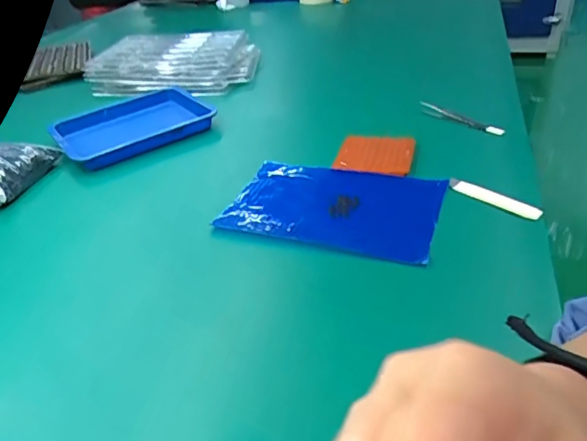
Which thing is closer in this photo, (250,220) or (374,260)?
(374,260)

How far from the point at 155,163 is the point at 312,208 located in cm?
26.3

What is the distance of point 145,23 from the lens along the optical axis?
1592 mm

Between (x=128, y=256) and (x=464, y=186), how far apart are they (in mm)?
356

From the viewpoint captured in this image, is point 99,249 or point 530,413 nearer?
point 530,413

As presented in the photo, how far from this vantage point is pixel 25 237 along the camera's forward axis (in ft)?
1.724

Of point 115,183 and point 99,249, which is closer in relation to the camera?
point 99,249

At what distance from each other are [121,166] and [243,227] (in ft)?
0.821

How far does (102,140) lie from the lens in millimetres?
780

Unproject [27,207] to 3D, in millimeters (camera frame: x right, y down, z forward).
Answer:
(-318, -16, 583)

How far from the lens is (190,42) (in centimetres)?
94.6

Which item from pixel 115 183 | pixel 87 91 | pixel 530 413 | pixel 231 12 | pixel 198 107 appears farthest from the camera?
pixel 231 12

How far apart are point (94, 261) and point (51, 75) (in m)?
0.679

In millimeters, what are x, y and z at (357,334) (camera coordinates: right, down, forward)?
(57, 101, 433)

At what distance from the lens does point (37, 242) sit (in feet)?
1.694

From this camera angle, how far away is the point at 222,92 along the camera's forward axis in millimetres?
861

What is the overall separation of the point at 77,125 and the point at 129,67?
191 millimetres

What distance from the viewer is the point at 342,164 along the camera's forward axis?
0.590m

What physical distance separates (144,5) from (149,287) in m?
1.390

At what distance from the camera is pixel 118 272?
457 millimetres

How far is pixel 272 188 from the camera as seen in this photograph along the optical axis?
1.880 feet

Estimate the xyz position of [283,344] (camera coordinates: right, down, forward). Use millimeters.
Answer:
(-8, 103, 405)

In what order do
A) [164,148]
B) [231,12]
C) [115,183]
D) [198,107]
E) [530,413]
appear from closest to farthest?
[530,413], [115,183], [164,148], [198,107], [231,12]
